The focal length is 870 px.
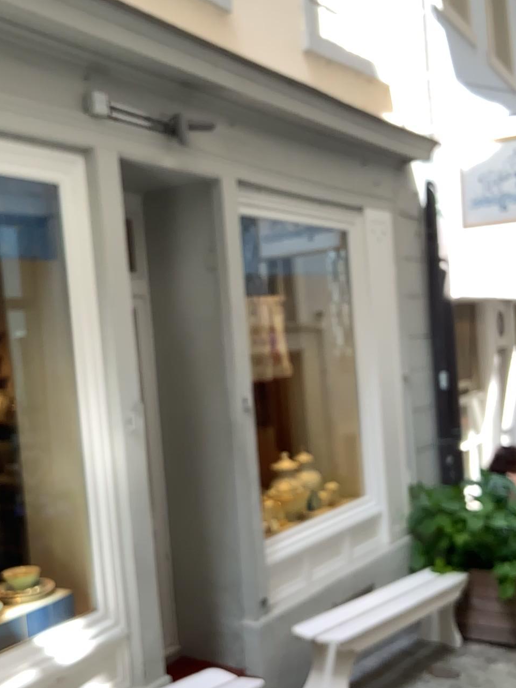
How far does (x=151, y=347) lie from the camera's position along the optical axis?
4.68 m

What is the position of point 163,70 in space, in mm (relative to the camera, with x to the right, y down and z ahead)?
(-414, -1192, 3883)

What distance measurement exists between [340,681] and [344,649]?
18 cm

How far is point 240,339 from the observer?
442 cm

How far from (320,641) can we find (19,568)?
5.22ft

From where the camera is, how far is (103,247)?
364cm

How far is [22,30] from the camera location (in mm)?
3218

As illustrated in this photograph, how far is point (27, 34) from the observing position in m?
3.26

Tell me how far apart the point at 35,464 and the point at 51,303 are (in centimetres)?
71

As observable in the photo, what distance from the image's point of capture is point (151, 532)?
453 centimetres

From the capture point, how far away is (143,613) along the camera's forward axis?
3.75 metres

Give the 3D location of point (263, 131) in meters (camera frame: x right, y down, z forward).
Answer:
(0.03, -1.15, 4.81)

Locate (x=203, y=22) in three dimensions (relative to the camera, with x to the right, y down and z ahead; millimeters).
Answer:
(-256, -1505, 4190)

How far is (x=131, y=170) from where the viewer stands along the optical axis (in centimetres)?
396

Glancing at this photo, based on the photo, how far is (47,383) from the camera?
146 inches
